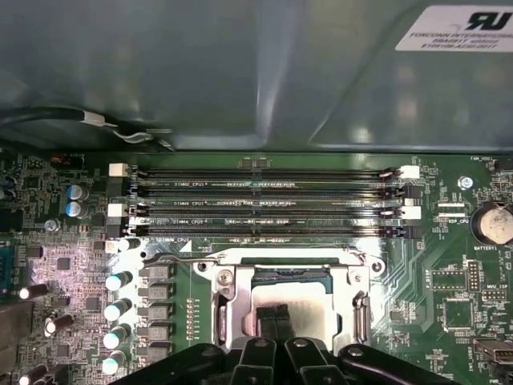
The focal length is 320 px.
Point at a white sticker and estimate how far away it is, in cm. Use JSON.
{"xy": [456, 28], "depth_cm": 6.8}
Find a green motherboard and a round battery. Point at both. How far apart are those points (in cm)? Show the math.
Green motherboard: at (448, 265), depth ≈ 17.4 cm
Round battery: at (490, 224), depth ≈ 17.0 cm
Gap across the image ≈ 3.1 cm
Depth gap = 17.4 − 17.0 = 0.4 cm
Total distance = √(gap across the image² + depth gap²) = √(3.1² + 0.4²) = 3.1 cm
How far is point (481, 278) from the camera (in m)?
0.174
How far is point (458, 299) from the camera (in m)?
0.173
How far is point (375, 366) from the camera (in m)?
0.095
